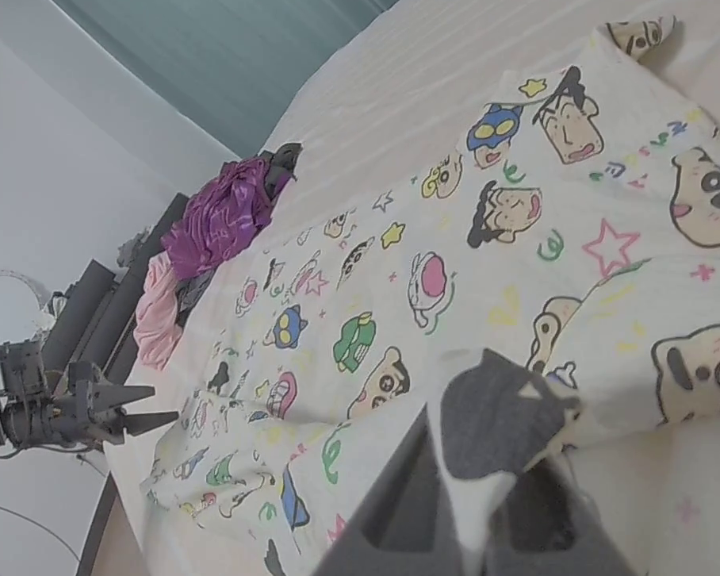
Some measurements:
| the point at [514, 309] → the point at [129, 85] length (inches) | 117.3 |
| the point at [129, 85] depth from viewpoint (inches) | 93.1 |
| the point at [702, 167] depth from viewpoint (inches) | 4.8 |
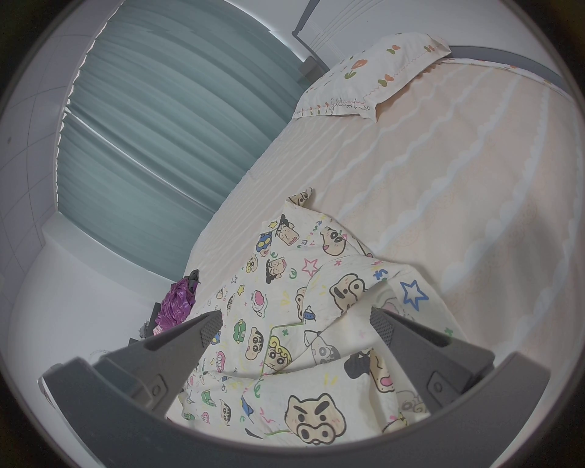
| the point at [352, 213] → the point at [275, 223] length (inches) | 7.1 |
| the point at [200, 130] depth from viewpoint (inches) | 43.2 |
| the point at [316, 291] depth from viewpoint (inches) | 6.6 |
